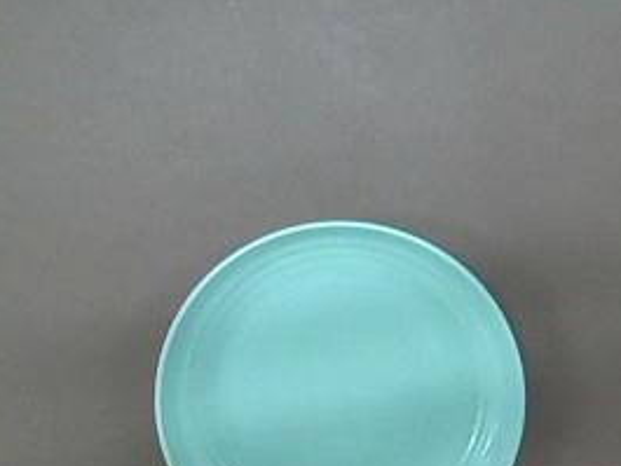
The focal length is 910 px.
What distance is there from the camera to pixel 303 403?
50.2 centimetres

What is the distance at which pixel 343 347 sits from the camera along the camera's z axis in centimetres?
49.9

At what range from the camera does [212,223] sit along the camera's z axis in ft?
1.647

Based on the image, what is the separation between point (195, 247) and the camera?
504 mm

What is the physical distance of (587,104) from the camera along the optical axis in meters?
0.486

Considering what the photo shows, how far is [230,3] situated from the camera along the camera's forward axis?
492 millimetres

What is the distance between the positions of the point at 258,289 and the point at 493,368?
13.5 centimetres

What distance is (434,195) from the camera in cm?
49.5

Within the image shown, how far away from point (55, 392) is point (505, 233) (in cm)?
26.6

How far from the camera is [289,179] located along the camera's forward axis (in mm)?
498

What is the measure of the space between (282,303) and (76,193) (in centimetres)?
12.7

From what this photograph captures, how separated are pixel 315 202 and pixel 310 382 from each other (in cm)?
10.0

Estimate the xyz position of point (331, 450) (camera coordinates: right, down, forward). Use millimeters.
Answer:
(12, 123, 503)

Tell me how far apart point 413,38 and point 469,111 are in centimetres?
4.9

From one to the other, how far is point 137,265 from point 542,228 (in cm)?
22.3

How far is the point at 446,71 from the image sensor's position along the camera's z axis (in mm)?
489

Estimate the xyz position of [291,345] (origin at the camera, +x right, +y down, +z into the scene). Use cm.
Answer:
(-1.0, 6.2, 50.0)

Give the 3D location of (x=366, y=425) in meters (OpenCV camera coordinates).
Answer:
(0.032, 0.108, 0.501)
